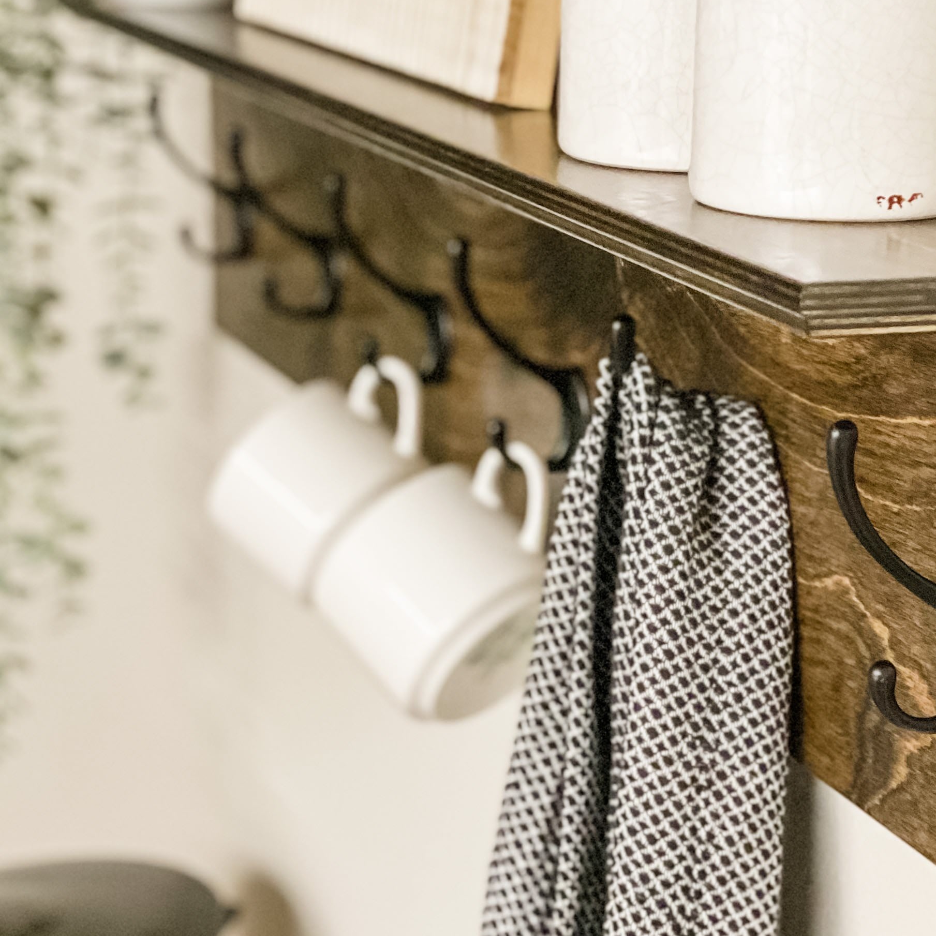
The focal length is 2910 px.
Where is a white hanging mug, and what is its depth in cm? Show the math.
Location: (441, 584)
Edge pixels: (394, 698), (515, 441)
Size in pixels = sqrt((515 - 394)^2 + (698 - 441)^2) = 284 px
Physical size: about 8.9 cm
Depth = focal length * physical size / size in pixels = 2910 * 8.9 / 284 = 91.2 cm
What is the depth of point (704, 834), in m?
0.749
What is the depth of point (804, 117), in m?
0.642
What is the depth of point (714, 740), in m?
0.756
